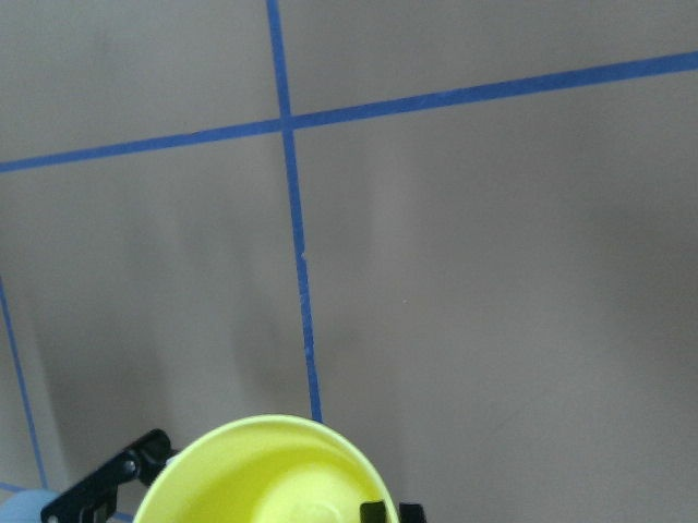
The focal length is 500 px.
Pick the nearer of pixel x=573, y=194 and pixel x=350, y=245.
pixel x=573, y=194
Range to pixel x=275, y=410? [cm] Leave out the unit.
45.6
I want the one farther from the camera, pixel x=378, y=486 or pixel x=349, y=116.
pixel x=349, y=116
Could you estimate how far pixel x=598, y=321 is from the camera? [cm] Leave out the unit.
33.3
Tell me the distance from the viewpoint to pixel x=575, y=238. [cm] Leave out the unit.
32.8
